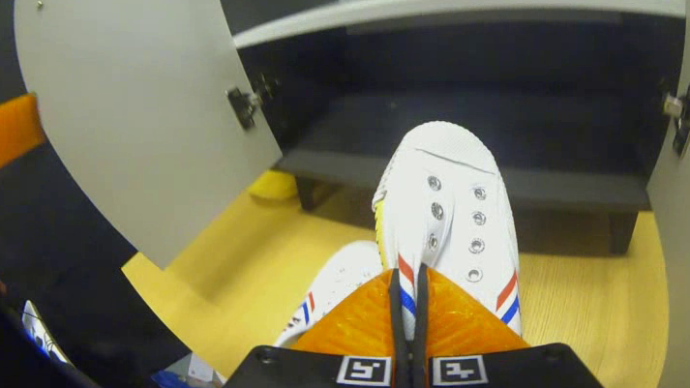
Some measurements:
how much further is the point at 216,97 than the white sneaker near 447,214 from the cam
In mm, please.
169 mm
Give the depth of the wooden floor near 619,319 relative to the camera. In mm, please.
195 mm
What is the depth value of the point at 532,356? In mm, please.
65 mm
Nearer to camera: the point at 183,43, or the point at 578,351?
the point at 578,351
